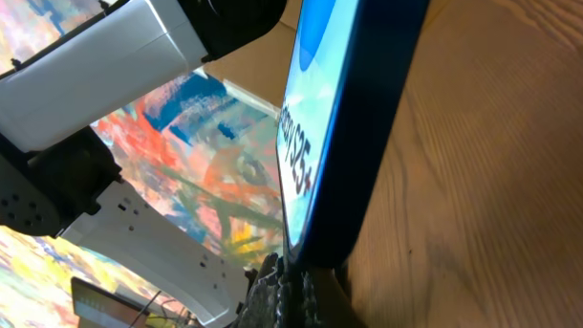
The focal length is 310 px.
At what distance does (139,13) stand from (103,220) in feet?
0.631

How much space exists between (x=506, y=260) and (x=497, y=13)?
1.213ft

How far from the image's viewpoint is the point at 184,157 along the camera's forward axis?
1.006 m

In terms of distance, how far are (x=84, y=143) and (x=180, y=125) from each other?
663 mm

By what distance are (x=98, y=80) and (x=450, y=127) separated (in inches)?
16.27

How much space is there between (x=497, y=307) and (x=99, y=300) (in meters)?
1.650

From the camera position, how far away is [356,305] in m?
0.430

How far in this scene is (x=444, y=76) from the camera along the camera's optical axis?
19.66 inches

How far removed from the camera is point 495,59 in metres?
0.410

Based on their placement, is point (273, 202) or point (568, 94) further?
point (273, 202)

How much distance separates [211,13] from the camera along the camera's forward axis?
7.25 inches

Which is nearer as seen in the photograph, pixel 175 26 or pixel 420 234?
pixel 175 26

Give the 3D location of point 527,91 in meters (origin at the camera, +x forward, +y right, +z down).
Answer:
(0.339, 0.257, -0.079)

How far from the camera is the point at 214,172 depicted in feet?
3.392

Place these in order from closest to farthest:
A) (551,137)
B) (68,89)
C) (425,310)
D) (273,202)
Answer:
(68,89), (551,137), (425,310), (273,202)

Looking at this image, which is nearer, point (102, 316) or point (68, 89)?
point (68, 89)

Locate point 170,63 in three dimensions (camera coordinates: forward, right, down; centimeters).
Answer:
(20.1, -7.9, -6.6)

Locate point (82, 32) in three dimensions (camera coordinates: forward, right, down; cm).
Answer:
(20.0, -13.8, -8.6)

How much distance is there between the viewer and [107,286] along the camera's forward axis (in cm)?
161.1

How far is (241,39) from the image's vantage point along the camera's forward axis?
0.628 ft

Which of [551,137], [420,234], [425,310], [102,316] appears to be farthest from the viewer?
[102,316]

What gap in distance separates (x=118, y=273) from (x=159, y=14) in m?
1.671

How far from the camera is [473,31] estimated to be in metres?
0.488
